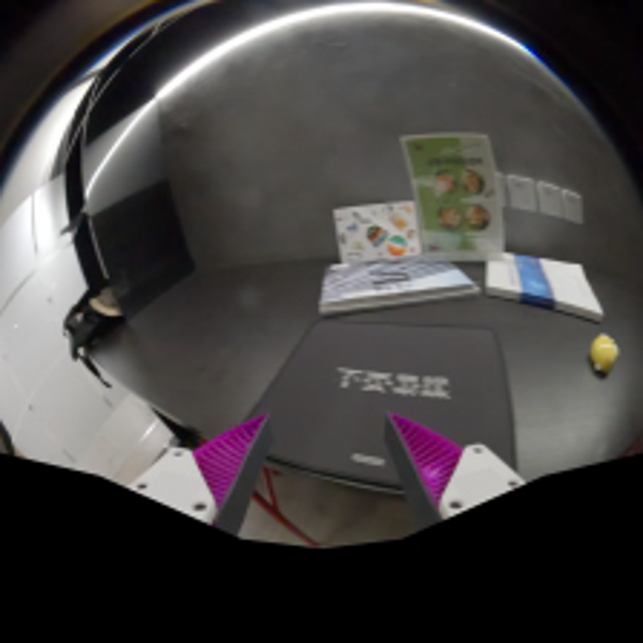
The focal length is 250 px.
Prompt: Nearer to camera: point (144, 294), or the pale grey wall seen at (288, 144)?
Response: pale grey wall seen at (288, 144)

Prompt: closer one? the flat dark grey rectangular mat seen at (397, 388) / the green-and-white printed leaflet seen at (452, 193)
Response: flat dark grey rectangular mat

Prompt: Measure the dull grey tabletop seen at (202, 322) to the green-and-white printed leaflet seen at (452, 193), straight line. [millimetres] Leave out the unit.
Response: 640

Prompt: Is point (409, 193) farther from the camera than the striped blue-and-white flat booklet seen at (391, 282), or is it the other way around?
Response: point (409, 193)

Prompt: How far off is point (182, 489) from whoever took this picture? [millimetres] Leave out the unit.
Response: 66

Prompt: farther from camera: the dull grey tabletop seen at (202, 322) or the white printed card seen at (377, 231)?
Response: white printed card

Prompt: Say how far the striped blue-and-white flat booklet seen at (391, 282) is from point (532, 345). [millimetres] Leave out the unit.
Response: 301

